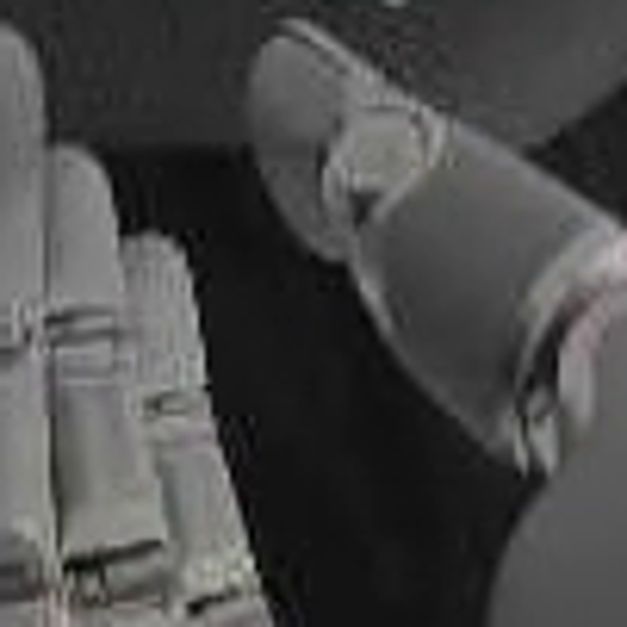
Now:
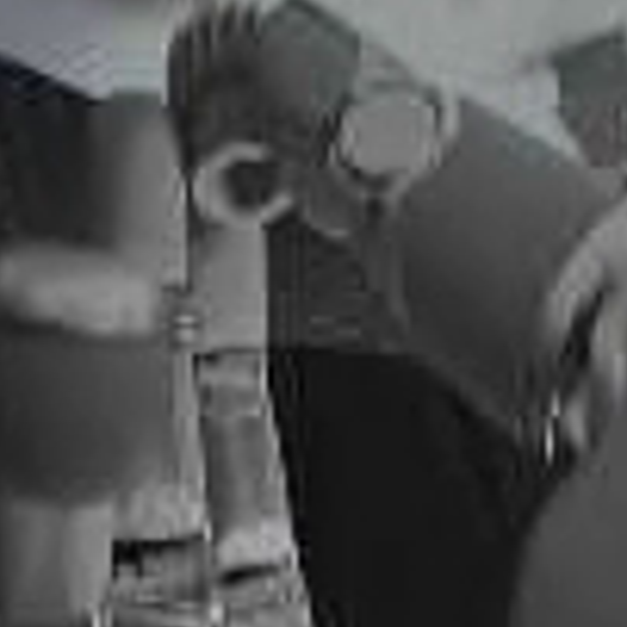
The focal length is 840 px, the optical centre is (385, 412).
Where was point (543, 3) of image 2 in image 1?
out of view
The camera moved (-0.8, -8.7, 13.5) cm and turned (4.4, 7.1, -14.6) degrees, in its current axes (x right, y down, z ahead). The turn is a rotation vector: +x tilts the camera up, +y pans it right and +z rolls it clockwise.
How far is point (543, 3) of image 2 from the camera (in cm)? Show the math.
In image 1: out of view, so can't triangulate
Estimated depth: about 15.9 cm
